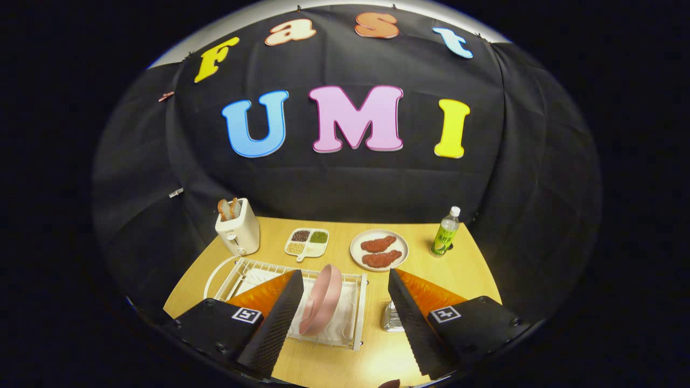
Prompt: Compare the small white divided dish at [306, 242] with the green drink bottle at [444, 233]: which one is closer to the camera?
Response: The green drink bottle.

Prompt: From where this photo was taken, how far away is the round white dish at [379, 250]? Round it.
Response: Around 59 cm.

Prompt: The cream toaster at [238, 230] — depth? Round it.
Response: Around 50 cm.

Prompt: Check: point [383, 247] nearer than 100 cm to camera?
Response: Yes.

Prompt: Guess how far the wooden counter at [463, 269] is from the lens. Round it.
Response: Around 48 cm.

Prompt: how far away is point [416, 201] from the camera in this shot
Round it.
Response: Around 80 cm.

